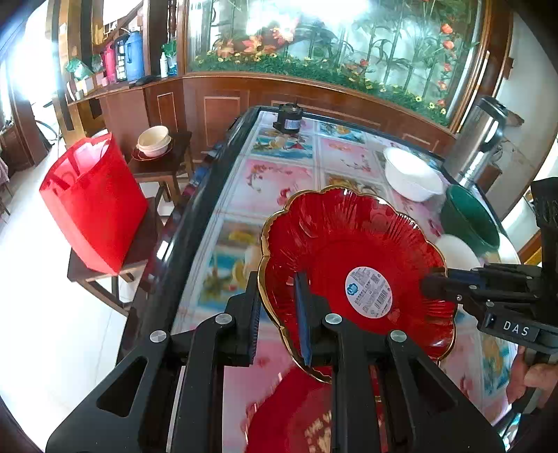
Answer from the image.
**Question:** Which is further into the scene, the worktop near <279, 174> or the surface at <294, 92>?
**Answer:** surface at <294, 92>

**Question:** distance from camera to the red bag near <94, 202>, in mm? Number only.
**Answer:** 324

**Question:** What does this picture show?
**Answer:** It shows a black gripper holding a red, gold-rimmed plate above a table with a patterned cloth, in a room with wooden furniture and a planted display.

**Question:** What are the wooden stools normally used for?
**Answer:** They are normally used for sitting on.

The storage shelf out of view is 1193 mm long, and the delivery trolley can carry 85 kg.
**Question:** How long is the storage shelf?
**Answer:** The storage shelf is 1193 mm long.

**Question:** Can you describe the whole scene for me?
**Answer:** A black gripper holds a shiny red plate with a wavy gold rim over a long table covered with a patterned cloth. White and green bowls and a metal flask stand on the table, and there are wooden stools to the left, one with a red bag on it. Behind the table is a wooden panelled partition with a planted display behind glass.

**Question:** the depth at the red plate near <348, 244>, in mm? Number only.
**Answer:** 174

